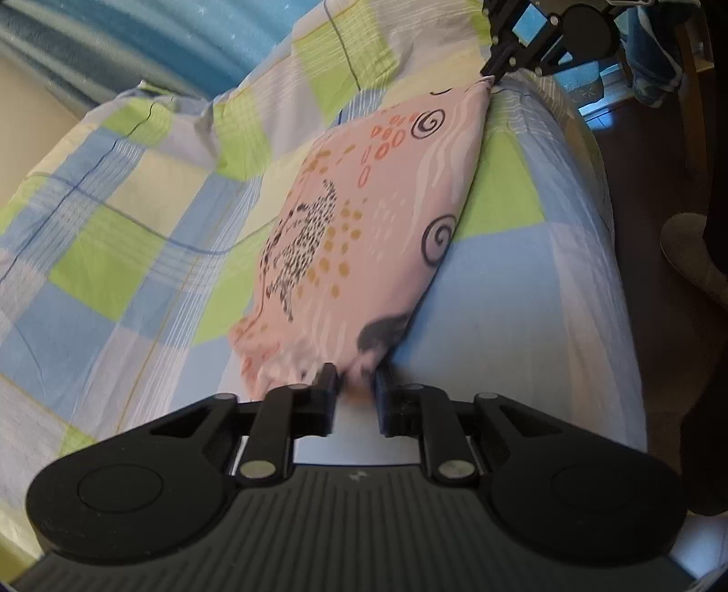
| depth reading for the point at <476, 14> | 34.1 cm |
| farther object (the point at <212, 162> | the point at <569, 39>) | the point at <212, 162> |
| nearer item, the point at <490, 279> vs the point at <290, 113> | the point at <490, 279> |
